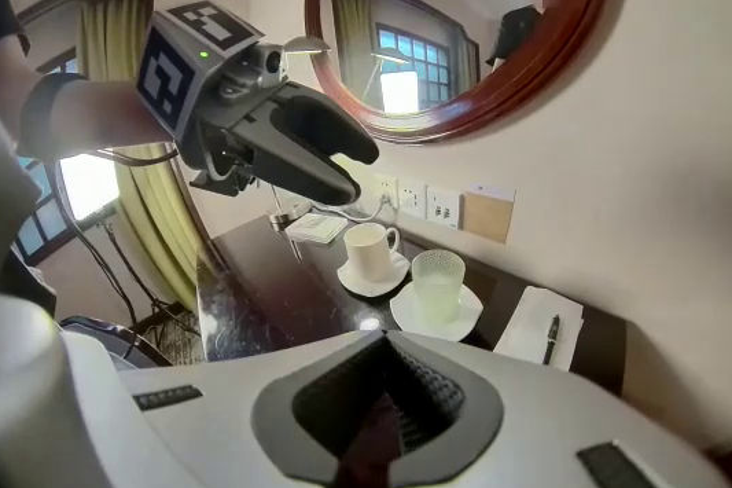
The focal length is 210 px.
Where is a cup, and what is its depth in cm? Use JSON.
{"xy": [368, 248], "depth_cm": 36.9}
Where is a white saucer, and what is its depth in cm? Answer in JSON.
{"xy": [404, 304], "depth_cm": 35.2}
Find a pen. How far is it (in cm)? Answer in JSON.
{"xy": [554, 326], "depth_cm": 25.8}
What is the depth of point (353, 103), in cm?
52.4
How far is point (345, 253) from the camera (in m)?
0.521
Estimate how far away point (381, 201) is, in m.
0.593
